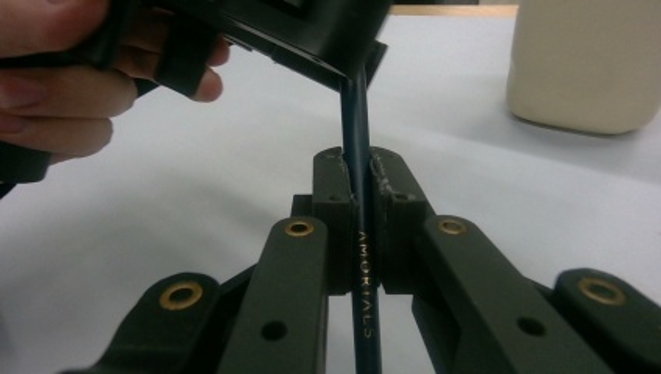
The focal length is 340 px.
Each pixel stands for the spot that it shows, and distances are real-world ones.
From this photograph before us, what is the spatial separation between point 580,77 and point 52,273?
351mm

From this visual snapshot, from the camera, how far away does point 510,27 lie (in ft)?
1.15

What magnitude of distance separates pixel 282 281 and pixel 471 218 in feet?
0.51

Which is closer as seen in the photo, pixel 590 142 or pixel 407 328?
pixel 407 328

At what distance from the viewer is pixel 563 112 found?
0.684ft

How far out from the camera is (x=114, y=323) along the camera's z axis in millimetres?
185

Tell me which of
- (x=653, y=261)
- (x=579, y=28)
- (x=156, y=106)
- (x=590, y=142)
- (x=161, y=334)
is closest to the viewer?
(x=161, y=334)

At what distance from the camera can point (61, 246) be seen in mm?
243

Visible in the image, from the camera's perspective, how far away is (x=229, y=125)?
1.054 ft

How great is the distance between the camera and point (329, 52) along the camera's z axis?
0.08 meters

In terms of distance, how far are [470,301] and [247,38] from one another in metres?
0.12

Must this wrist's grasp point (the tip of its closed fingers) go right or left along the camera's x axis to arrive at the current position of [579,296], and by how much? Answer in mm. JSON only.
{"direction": "right", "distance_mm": 32}

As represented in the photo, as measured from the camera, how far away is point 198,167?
28.1 centimetres

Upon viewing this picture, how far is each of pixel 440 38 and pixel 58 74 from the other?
34.6 cm

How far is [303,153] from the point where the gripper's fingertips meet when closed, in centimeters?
15.7

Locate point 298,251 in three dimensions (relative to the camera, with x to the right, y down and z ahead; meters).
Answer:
(-0.006, 0.012, 0.064)

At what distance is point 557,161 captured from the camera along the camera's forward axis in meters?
0.20

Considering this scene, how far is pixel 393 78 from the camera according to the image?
1.055 feet

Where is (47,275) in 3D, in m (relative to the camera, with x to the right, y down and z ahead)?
(-0.188, 0.059, 0.224)

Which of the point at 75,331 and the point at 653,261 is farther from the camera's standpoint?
the point at 75,331

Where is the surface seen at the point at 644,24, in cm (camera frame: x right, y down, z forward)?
(14.9, -7.7, 16.1)

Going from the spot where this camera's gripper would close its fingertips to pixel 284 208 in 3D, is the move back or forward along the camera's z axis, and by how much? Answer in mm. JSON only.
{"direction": "forward", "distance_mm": 111}

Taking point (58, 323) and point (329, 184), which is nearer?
point (329, 184)

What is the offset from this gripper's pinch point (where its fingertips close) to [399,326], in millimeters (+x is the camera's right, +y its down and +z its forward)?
(22, 56, 38)

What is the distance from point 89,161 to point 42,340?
0.20 metres

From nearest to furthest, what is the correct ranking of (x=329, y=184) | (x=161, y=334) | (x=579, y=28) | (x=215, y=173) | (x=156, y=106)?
(x=161, y=334), (x=329, y=184), (x=579, y=28), (x=215, y=173), (x=156, y=106)

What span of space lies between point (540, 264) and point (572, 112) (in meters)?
0.11
